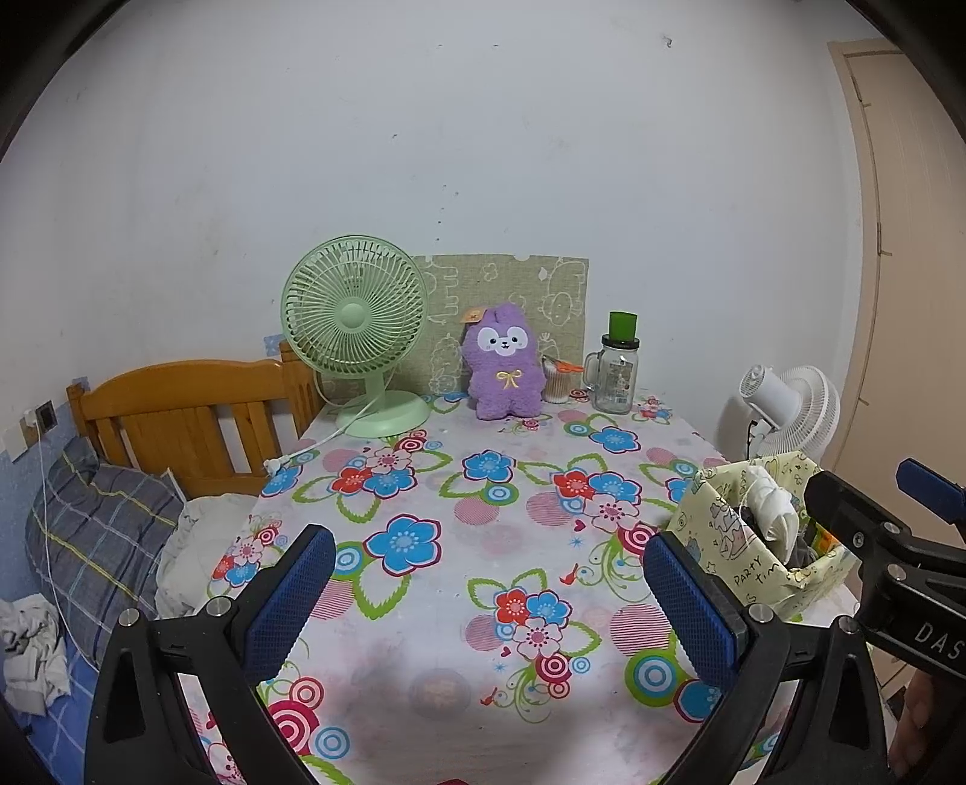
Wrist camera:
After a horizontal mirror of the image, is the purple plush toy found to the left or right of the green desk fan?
Left
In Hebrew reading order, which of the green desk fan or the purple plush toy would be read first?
The purple plush toy
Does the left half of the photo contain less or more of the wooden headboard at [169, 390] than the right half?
More
